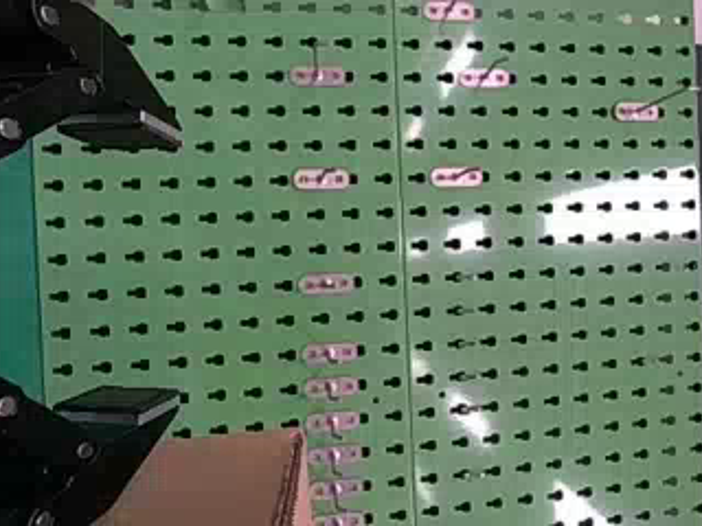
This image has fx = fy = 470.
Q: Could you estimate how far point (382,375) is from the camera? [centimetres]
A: 82.7
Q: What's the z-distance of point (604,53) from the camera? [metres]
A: 0.823
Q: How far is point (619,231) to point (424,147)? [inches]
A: 15.6
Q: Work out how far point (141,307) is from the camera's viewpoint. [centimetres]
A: 79.4
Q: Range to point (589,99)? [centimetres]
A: 82.4
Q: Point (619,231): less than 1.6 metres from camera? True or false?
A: true
